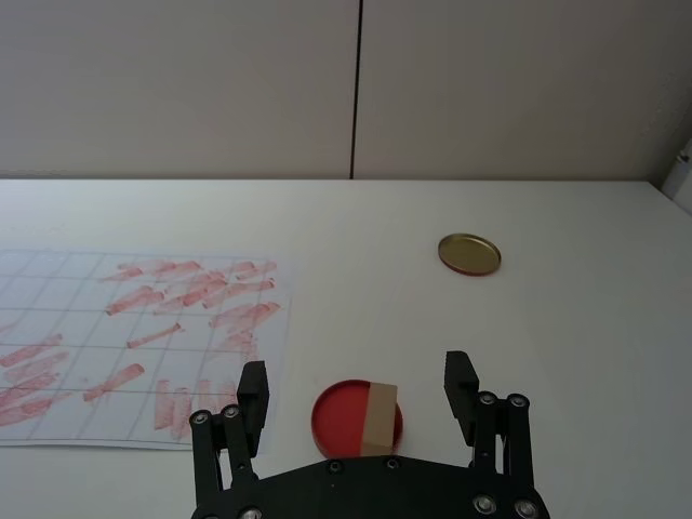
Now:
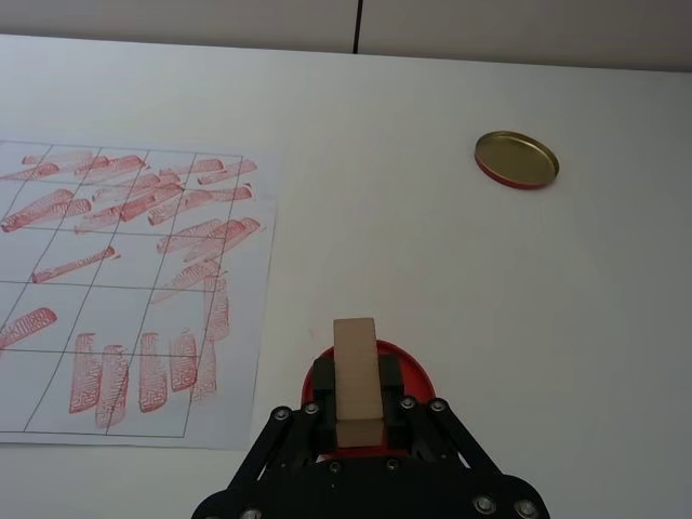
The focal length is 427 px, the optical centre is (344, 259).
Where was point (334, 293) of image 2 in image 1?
[331, 352]
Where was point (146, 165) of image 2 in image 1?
[201, 268]
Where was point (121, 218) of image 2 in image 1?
[184, 304]
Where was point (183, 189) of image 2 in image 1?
[226, 283]
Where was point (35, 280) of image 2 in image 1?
[129, 346]
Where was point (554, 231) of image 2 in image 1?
[495, 306]
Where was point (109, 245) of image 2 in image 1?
[177, 323]
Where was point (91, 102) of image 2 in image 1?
[162, 224]
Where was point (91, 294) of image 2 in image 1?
[166, 355]
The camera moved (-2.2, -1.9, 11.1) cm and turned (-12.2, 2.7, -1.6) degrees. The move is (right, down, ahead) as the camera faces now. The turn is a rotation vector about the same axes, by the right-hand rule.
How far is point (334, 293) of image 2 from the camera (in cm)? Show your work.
Match in image 1: (331, 352)
Lens distortion: small
Without the rotation = (331, 352) rotated by (12.2, -2.7, 1.6) degrees = (310, 259)
Parallax in y = 259 - 293 = -34 px
Pixels from centre = 259 - 259 = 0 px
Depth = (focal length * move down - pixels from centre * move ahead) / parallax = (427 * (-1.9) - 0 * 11.1) / (-34) = (-811.3 - 0) / (-34) = -811.3 / (-34) = 23.9 cm
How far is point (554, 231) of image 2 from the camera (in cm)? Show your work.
Match in image 1: (495, 306)
Lens distortion: small
Without the rotation = (495, 306) rotated by (12.2, -2.7, 1.6) degrees = (472, 219)
Parallax in x = 472 - 554 = -82 px
Pixels from centre = 472 - 344 = 128 px
Depth = (focal length * move right - pixels from centre * move ahead) / parallax = (427 * (-2.2) - 128 * 11.1) / (-82) = (-939.4 - 1420.8) / (-82) = -2360.2 / (-82) = 28.8 cm
